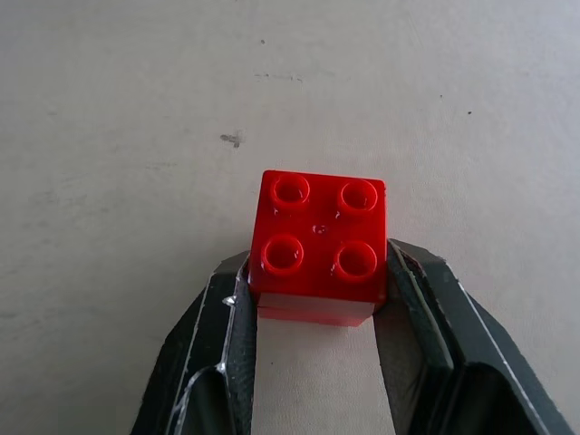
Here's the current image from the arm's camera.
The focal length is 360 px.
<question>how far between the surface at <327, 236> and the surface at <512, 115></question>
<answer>~11.6 centimetres</answer>
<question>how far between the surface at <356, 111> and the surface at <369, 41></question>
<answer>~4.2 centimetres</answer>
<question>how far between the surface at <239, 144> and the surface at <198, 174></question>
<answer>~2.0 centimetres</answer>
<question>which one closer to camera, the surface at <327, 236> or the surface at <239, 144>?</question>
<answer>the surface at <327, 236></answer>
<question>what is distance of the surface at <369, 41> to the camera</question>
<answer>~16.1 centimetres</answer>
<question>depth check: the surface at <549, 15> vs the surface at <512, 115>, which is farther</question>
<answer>the surface at <549, 15></answer>
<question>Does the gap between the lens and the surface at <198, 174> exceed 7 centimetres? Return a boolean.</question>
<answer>true</answer>
